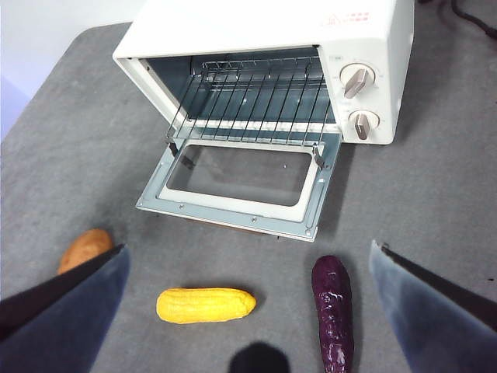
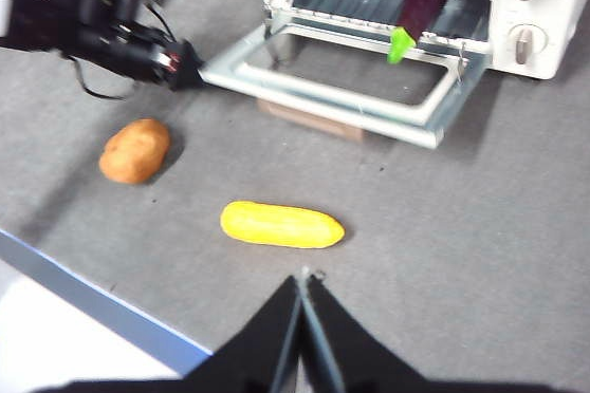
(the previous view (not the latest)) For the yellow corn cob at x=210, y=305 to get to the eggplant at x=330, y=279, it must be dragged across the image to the right.
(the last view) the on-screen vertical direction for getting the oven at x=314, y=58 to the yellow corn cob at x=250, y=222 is down
